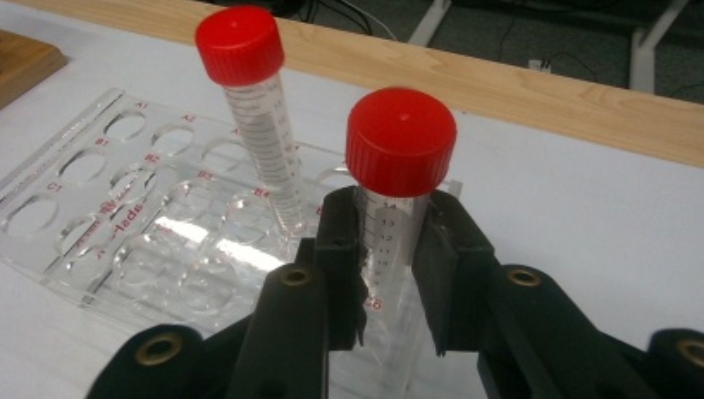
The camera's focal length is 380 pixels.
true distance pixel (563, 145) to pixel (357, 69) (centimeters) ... 17.3
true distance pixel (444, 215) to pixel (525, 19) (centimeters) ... 170.6
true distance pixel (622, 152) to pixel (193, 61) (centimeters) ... 31.5
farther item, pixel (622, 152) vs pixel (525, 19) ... pixel (525, 19)
